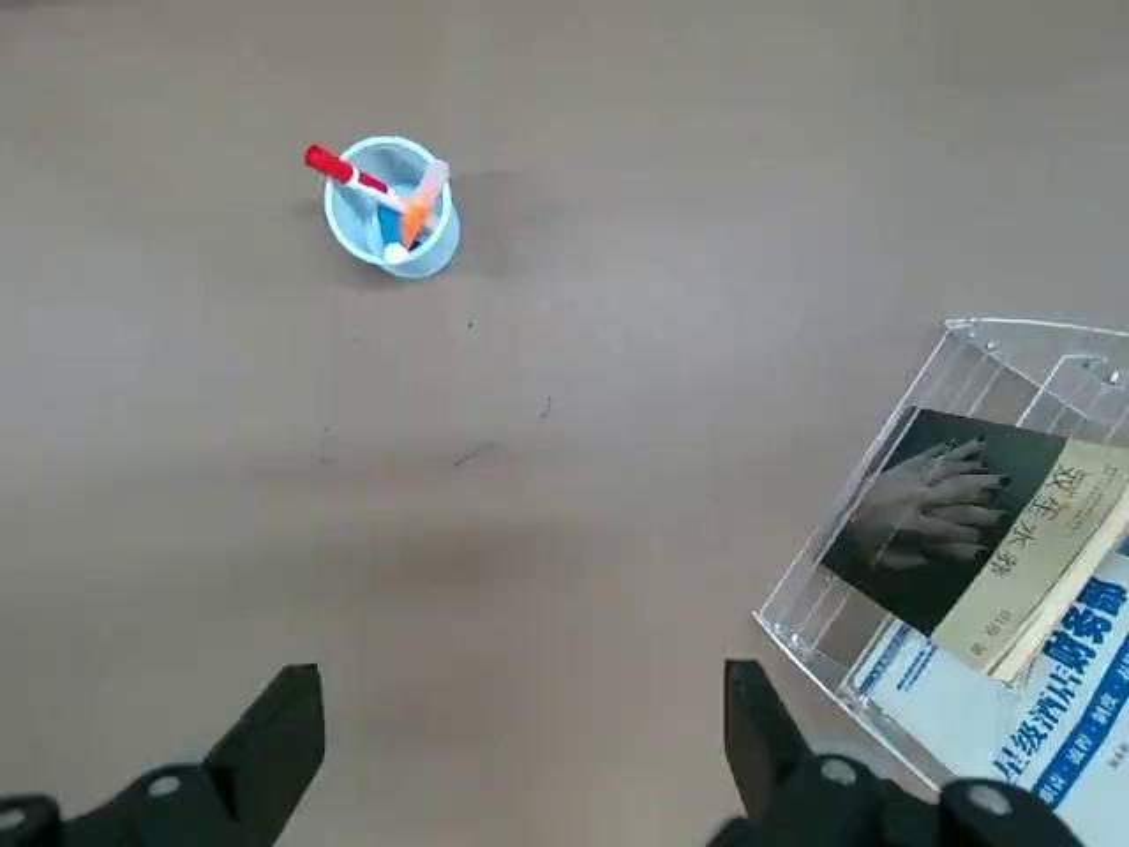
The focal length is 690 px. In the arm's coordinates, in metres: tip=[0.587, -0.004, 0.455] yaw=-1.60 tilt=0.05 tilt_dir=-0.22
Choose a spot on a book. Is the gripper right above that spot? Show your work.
Book: at (981, 521)
Where the gripper would land: (554, 454)
Offset right in the picture ≈ 0.300 m
Offset up in the picture ≈ -0.037 m
Picture right, in the arm's axes = (cos(yaw), sin(yaw)) = (cos(-1.60), sin(-1.60)) = (-0.029, -1.000)
Picture up, in the arm's axes = (-sin(yaw), cos(yaw)) = (1.000, -0.029)
Move = offset right × picture right + offset up × picture up = 0.300 × (-0.029, -1.000) + (-0.037) × (1.000, -0.029) = (-0.046, -0.299) m
New position = tip + move = (0.587, -0.004) + (-0.046, -0.299) = (0.541, -0.303) m
Length of the move = √((-0.046)² + (-0.299)²) = 0.303 m
Lined up (within 0.02 m)? 0.303 ≥ 0.02, so no
